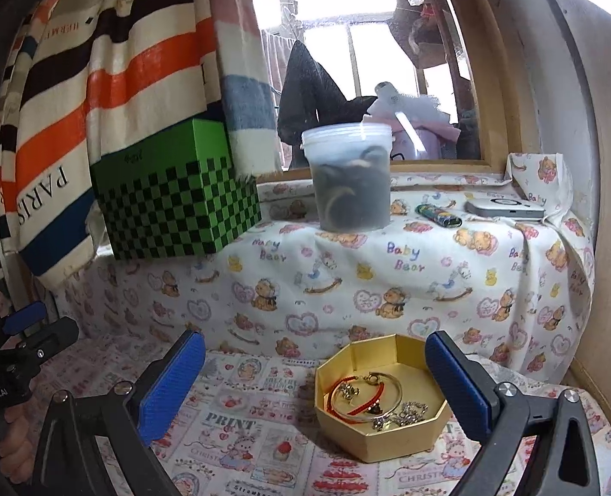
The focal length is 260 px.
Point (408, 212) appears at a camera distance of 12.3 in.
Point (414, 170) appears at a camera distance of 13.7 in.
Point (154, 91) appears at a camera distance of 11.8 in.
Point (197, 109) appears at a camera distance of 12.7 in.
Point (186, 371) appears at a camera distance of 3.3 in.
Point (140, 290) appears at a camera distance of 12.5 in.
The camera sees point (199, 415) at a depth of 8.3 in.
